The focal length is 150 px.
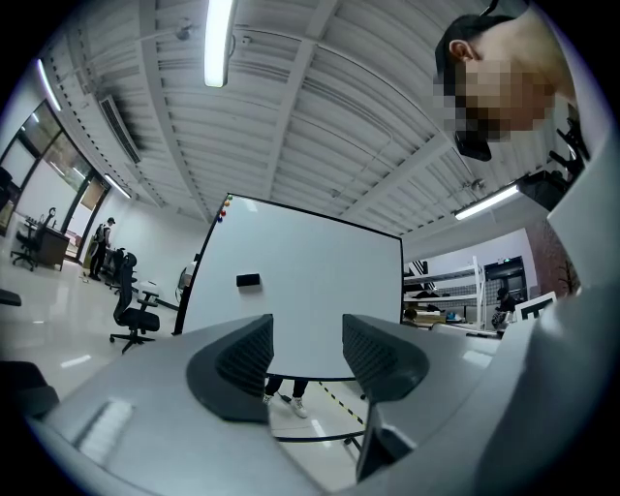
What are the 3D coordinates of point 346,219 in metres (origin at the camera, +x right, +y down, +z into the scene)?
(0.743, -0.547, 2.923)

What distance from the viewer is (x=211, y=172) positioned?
90.33 inches

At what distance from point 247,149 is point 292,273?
203.4 cm

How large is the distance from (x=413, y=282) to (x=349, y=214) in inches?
85.98

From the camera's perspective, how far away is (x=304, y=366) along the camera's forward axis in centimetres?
58.6

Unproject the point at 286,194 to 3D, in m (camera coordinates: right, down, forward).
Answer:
(-0.458, -0.998, 2.703)

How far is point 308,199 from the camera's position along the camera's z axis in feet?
8.995

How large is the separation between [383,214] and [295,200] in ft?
5.846

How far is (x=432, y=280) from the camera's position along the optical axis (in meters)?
2.549

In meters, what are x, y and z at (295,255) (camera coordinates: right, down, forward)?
(-0.075, 0.049, 0.764)

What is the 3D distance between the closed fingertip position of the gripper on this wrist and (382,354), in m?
0.058

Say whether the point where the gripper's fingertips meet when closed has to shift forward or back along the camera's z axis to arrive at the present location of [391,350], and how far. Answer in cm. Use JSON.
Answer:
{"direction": "back", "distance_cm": 5.6}

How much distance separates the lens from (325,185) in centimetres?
231.0

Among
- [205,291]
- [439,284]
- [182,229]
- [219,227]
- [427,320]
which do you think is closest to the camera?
[205,291]

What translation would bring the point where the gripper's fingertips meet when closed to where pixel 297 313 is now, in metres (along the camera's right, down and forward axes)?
(-0.067, 0.274, 0.560)

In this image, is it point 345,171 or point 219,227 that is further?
point 345,171

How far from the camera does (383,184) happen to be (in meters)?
1.948

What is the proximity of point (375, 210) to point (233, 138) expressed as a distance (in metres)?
2.681

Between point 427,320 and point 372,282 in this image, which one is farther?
point 427,320

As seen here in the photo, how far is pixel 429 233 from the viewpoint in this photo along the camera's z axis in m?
2.676

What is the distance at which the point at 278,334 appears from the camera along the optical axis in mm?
618

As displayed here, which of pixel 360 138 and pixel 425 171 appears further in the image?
pixel 425 171

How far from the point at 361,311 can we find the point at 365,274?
0.689 feet

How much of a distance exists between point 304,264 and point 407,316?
77.68 inches

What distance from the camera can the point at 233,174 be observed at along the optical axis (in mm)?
2323

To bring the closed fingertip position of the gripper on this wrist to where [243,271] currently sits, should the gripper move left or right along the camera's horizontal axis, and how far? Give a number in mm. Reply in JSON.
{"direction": "left", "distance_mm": 337}

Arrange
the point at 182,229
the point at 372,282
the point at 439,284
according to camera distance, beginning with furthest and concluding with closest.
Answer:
the point at 439,284, the point at 182,229, the point at 372,282
